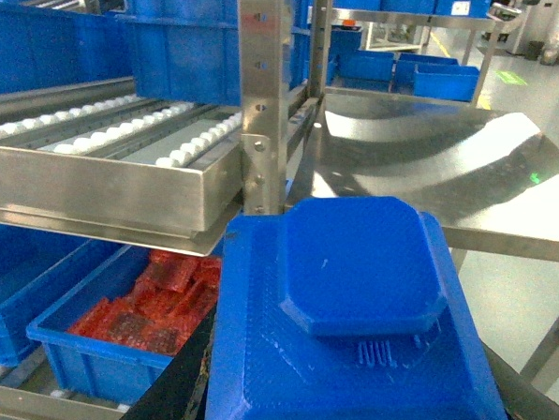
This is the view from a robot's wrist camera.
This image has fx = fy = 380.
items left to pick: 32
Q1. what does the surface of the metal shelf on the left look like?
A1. rows of white rollers

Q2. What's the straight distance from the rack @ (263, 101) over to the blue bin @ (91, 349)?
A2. around 0.524 m

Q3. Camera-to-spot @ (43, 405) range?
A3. around 0.745 m

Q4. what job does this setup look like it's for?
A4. it looks like handling or sorting items in bins around a metal workstation, though no clear action is visible.

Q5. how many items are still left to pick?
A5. 32 items

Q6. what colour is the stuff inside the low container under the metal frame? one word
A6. red

